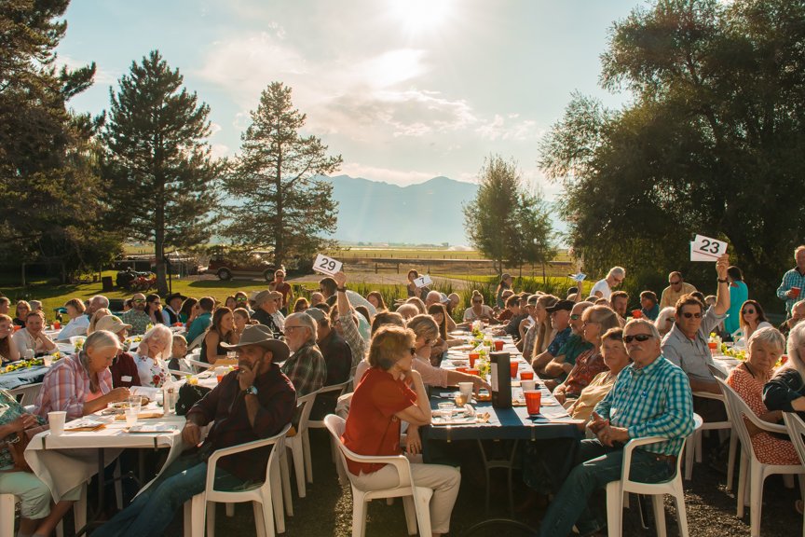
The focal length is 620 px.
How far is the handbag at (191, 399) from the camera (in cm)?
440.2
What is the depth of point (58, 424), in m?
3.766
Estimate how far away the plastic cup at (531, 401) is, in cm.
399.2
